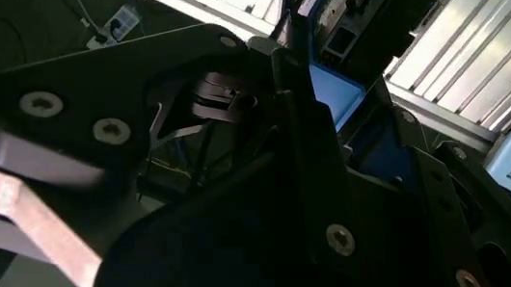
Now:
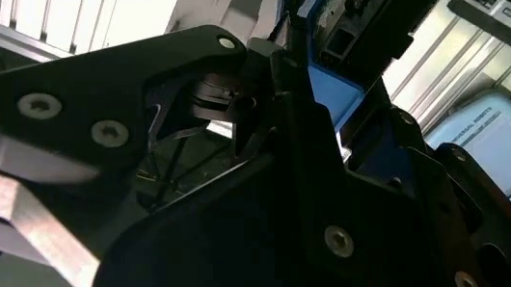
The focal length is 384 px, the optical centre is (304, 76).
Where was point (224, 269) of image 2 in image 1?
on the gripper
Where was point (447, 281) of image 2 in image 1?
on the gripper
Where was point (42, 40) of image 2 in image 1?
out of view
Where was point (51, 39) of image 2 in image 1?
out of view
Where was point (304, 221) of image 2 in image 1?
on the gripper
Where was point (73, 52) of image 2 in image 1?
out of view
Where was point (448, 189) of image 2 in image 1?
on the gripper
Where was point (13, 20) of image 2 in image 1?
out of view
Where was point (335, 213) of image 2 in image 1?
on the gripper
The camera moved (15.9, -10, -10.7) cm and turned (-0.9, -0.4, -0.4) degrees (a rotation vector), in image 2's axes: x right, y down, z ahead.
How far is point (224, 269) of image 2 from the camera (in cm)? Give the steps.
Same point in image 1: it moves with the camera, so can't triangulate
Depth by eye ≈ 6.1 cm
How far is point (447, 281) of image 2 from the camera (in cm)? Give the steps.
Same point in image 1: it moves with the camera, so can't triangulate
Depth by eye ≈ 7.0 cm
